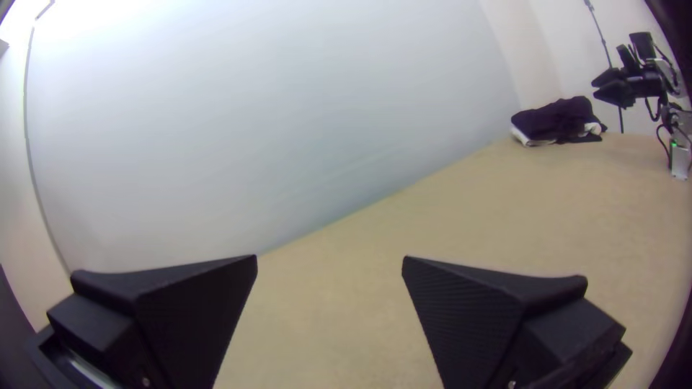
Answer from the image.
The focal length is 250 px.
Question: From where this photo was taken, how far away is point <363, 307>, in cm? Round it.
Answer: Roughly 27 cm

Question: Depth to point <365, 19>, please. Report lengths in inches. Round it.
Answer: Roughly 23 in

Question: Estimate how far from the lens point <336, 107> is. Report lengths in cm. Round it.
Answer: Roughly 60 cm

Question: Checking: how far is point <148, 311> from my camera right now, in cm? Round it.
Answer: Roughly 4 cm

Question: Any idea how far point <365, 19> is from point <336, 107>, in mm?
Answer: Roughly 310 mm

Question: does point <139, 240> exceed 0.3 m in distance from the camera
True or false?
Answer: True

